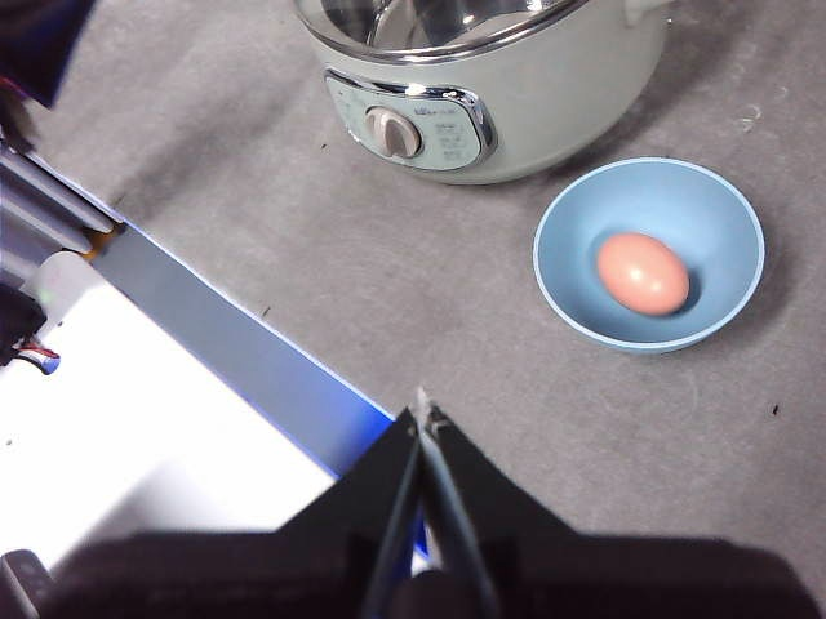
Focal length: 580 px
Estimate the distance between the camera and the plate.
14.5 inches
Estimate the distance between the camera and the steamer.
13.9 inches
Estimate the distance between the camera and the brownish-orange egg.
13.4 inches
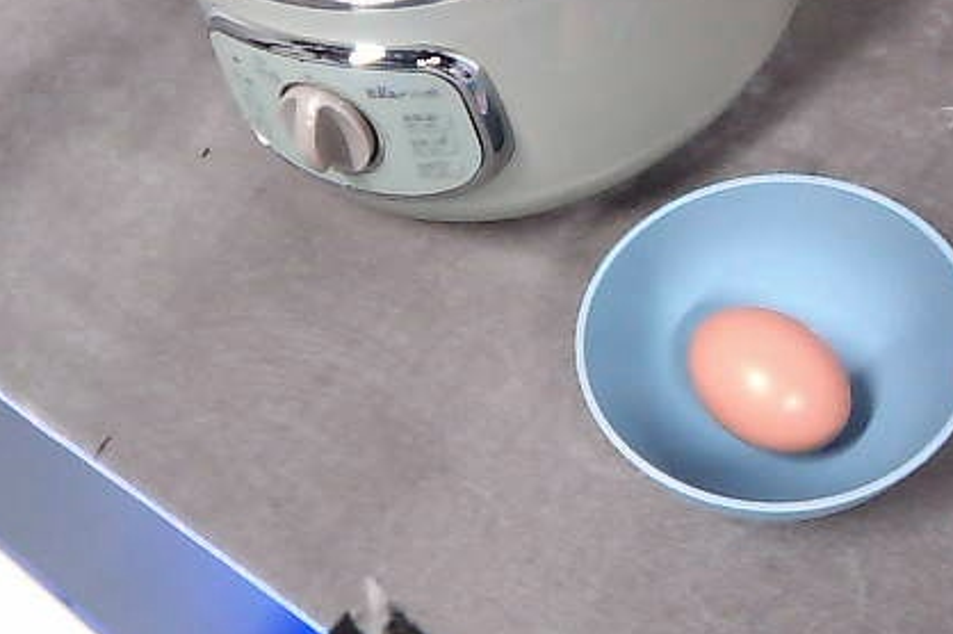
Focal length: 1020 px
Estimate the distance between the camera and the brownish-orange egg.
13.4 inches
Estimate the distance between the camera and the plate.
13.2 inches
